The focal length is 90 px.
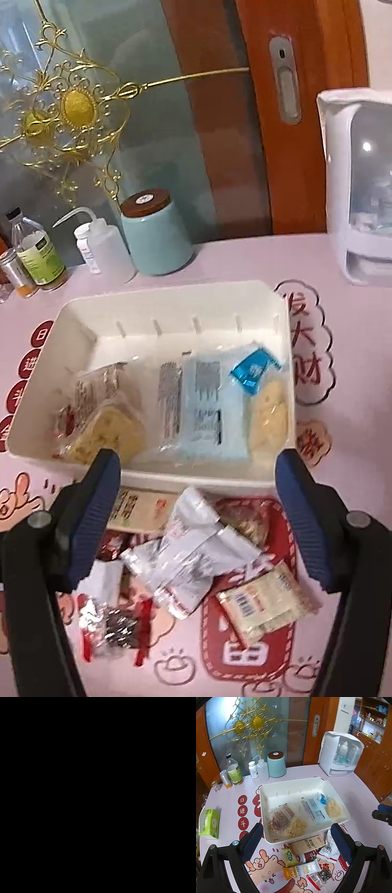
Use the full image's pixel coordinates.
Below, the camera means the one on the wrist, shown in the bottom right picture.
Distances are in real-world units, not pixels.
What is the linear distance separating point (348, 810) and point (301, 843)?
30.0 centimetres

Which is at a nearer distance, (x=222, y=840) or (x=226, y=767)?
(x=222, y=840)

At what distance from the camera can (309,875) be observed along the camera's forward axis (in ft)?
0.751

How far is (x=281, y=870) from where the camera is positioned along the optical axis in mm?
241

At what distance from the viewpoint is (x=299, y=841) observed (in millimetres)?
304

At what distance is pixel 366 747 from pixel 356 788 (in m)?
1.581

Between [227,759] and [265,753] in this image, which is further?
[265,753]

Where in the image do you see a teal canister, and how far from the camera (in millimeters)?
(276, 764), 473 millimeters

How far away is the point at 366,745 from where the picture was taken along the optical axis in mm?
1252

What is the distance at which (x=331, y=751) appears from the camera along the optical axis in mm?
455

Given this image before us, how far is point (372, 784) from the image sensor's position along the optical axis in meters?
1.388

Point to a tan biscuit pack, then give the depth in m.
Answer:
(308, 844), 0.291 m

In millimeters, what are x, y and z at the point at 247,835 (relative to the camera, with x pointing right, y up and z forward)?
(-47, -40, 79)

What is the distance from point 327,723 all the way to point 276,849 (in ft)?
2.377

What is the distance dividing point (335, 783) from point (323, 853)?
0.423m

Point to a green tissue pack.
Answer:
[209, 822]

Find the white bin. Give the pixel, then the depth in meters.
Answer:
(331, 793), 0.403 meters

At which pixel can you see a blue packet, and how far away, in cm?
[315,809], 37.8 cm

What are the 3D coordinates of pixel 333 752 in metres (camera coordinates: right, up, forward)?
(0.219, 0.238, 0.440)

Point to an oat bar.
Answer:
[301, 870]

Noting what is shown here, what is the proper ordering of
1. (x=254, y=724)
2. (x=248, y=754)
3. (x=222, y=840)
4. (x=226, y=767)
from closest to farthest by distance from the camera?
1. (x=222, y=840)
2. (x=254, y=724)
3. (x=226, y=767)
4. (x=248, y=754)

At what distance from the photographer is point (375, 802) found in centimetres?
46.4

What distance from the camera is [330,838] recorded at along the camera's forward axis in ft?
0.903
